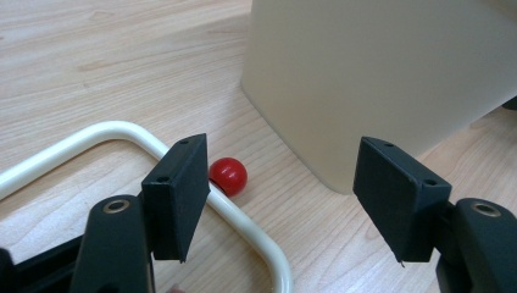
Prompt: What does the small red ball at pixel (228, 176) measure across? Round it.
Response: 2 centimeters or so.

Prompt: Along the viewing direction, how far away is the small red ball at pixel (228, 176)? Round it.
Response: I'd say 16 centimeters.

